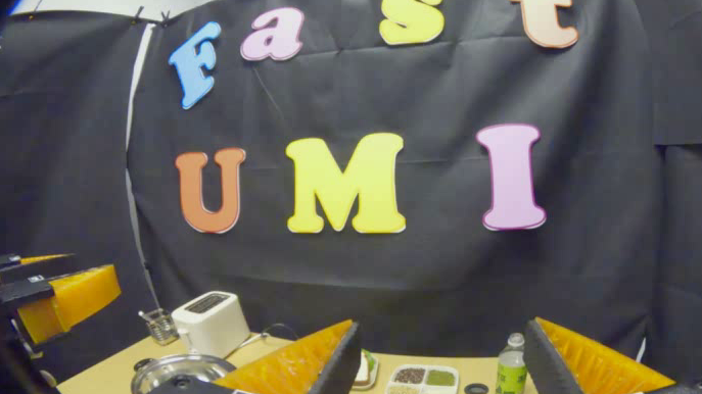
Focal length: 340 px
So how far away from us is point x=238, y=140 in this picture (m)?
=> Maybe 1.023 metres.
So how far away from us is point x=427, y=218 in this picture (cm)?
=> It's roughly 86.9 centimetres from the lens.
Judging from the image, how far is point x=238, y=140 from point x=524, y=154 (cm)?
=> Straight line: 86.5 centimetres.
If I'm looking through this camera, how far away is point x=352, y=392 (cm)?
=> The depth is 64.5 centimetres.
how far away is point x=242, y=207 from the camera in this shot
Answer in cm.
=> 103.6 centimetres.
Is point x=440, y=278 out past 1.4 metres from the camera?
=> no
